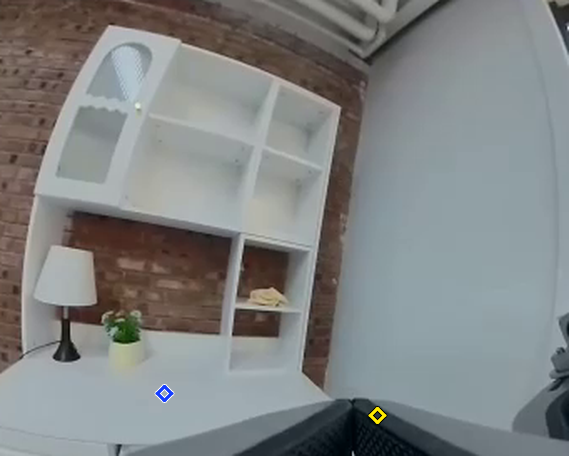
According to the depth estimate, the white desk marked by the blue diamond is 626 millimeters from the camera.
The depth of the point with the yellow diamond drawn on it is 72 millimeters.
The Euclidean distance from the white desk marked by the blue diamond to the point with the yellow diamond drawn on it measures 786 millimeters.
